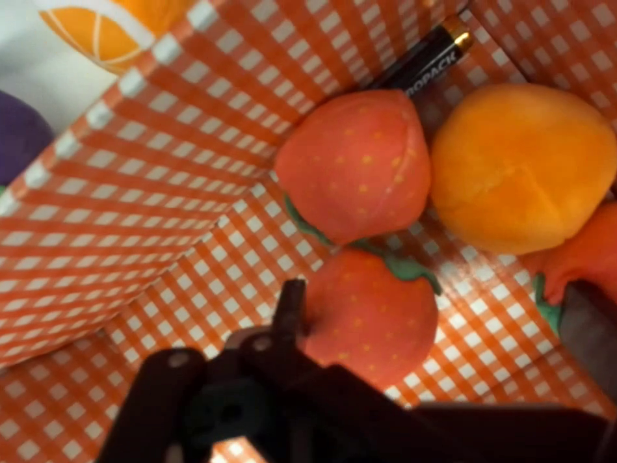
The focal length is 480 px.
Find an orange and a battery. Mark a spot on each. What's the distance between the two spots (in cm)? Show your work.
Orange: pixel (523, 170), depth: about 14.1 cm
Battery: pixel (432, 59), depth: about 17.0 cm
Gap across the image: about 4.8 cm
Depth gap = 17.0 - 14.1 = 2.9 cm
Distance = sqrt(gap across the image^2 + depth gap^2) = sqrt(4.8^2 + 2.9^2) = 5.6 cm
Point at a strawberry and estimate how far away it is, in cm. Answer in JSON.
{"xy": [374, 322], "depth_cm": 15.4}
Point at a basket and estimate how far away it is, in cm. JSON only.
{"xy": [136, 214], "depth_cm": 15.0}
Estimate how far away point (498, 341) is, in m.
0.202
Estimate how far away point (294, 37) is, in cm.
12.3
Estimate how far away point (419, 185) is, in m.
0.147
